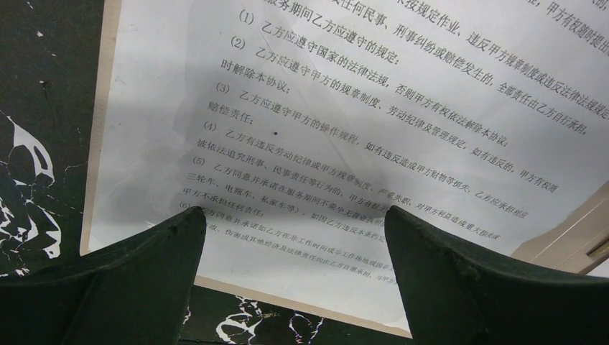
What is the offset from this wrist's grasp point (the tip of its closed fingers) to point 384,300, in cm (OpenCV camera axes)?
(5.6, 6.0, 4.3)

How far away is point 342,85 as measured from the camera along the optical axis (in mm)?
118

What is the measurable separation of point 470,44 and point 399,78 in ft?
0.088

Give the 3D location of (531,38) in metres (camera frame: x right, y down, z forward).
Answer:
(0.083, -0.049, 0.110)

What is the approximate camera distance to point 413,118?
12.6 centimetres

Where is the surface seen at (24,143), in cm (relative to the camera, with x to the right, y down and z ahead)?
(-11.4, -1.3, 12.7)

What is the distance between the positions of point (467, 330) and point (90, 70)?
0.146 meters

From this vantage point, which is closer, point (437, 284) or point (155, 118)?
point (437, 284)

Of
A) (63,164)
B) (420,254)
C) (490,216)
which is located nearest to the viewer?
(420,254)

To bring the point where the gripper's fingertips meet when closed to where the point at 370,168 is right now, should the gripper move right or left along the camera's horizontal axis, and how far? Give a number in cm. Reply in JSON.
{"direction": "right", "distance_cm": 3.4}

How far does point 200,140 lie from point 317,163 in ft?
0.165

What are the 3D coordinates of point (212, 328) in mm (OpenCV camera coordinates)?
(-57, 101, 204)

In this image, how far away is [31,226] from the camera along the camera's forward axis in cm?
15.1

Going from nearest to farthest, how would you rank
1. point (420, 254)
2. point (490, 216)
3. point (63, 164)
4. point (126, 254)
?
1. point (126, 254)
2. point (420, 254)
3. point (63, 164)
4. point (490, 216)

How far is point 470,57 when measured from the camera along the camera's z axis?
11.3 centimetres

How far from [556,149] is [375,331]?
0.154 m

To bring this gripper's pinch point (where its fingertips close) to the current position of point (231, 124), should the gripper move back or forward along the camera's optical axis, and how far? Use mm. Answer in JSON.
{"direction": "back", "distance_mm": 24}

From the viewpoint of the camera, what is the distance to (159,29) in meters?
0.105

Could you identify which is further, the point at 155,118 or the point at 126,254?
the point at 155,118

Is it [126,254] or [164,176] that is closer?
[126,254]

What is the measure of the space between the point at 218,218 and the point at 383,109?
91 millimetres

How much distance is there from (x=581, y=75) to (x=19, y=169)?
0.234m

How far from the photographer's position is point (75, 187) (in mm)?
140

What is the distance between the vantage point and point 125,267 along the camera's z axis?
80 mm

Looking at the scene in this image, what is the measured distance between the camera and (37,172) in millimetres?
135

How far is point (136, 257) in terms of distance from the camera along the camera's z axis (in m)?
0.086

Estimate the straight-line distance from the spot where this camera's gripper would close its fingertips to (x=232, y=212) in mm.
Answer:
30
